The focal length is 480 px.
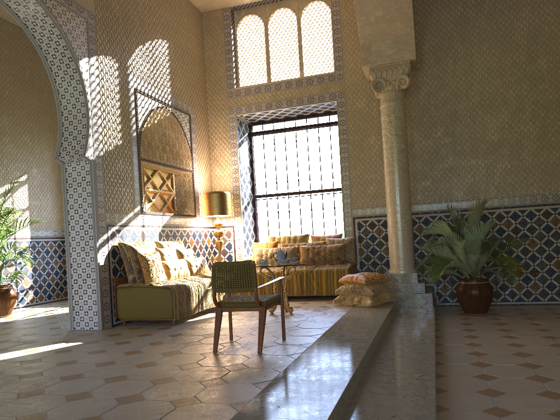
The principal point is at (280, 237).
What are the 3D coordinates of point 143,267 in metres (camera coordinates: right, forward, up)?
(-2.57, 9.11, -0.58)

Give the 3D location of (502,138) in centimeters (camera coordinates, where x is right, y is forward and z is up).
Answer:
(520, 1133, 232)

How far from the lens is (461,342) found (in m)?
7.84

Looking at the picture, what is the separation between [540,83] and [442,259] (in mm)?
4883

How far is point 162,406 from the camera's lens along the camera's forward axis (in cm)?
440

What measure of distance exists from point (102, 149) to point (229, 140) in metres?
4.81

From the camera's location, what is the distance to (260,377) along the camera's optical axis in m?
5.16

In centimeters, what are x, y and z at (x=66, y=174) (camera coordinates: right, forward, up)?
(-396, 900, 117)

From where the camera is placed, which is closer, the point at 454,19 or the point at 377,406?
the point at 377,406

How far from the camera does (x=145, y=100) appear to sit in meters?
10.7

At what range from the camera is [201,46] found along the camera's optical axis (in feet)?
44.3

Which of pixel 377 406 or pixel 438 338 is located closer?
pixel 377 406

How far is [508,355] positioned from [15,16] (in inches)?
374

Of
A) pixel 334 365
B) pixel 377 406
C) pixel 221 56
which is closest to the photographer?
pixel 377 406

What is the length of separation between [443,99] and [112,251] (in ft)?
27.5

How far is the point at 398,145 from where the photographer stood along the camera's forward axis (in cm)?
1116

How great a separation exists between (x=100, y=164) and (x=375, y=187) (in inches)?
260

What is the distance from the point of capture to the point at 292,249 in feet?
39.9

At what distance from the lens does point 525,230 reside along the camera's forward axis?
11.2m

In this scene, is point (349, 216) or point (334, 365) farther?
point (349, 216)

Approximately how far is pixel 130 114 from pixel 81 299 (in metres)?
3.93

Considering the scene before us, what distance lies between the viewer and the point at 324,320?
8.50m

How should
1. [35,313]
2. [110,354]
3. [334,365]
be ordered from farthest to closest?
[35,313]
[110,354]
[334,365]
